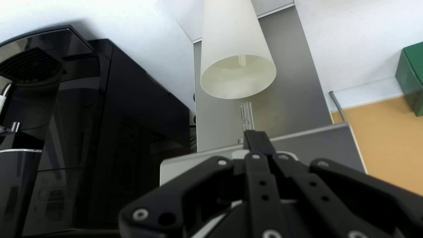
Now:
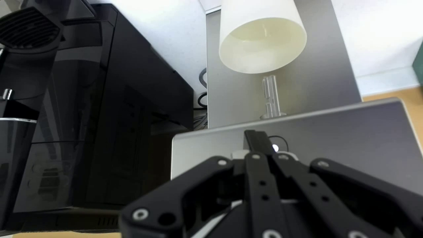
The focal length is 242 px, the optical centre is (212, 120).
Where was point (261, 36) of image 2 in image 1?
[238, 66]
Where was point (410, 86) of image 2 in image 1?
[395, 96]
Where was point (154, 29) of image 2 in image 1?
[148, 58]
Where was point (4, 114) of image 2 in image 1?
[12, 145]
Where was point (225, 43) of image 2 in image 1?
[205, 75]
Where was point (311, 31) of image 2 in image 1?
[286, 57]
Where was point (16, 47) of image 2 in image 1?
[22, 82]
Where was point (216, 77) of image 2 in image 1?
[203, 101]
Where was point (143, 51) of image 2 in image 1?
[138, 78]
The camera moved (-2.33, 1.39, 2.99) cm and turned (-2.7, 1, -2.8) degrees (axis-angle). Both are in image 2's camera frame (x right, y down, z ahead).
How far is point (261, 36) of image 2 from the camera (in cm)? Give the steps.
Same point in image 1: (238, 66)
Lens distortion: small
Without the rotation = (238, 66) rotated by (2.7, -1, 2.8) degrees = (237, 55)
Parallax in x = 237 - 261 = -24 px
Pixels from centre = 237 - 212 = 25 px
Depth = (focal length * move right - pixels from centre * move ahead) / parallax = (242 * (-2.33) - 25 * 2.99) / (-24) = (-563.86 - 74.75) / (-24) = -638.61 / (-24) = 26.6 cm
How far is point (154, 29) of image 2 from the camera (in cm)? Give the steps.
Same point in image 1: (148, 58)
Lens distortion: small
Without the rotation = (148, 58) rotated by (2.7, -1, 2.8) degrees = (146, 42)
Parallax in y = 42 - 29 = 13 px
Pixels from centre = 42 - 120 = -78 px
Depth = (focal length * move down - pixels from centre * move ahead) / parallax = (242 * 1.39 - (-78) * 2.99) / 13 = (336.38 - (-233.22)) / 13 = 569.6 / 13 = 43.8 cm
